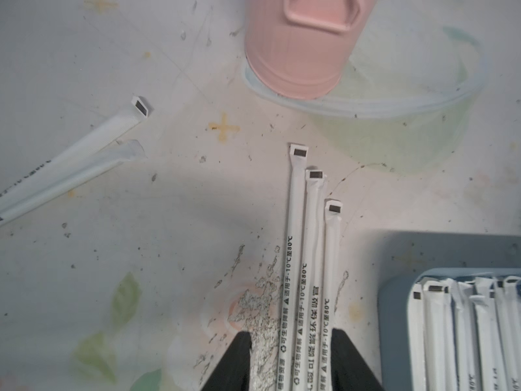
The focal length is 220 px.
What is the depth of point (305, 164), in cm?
18.6
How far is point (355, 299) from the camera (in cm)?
17.3
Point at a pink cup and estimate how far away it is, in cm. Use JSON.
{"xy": [302, 36], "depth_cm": 13.8}
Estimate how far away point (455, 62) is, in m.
0.25
